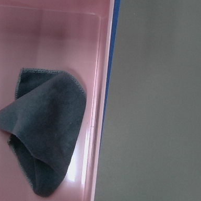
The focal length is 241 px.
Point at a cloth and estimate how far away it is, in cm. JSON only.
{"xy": [43, 130], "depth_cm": 32.2}
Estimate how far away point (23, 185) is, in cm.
37.7
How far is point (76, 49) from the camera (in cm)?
36.0
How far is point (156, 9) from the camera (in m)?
0.355
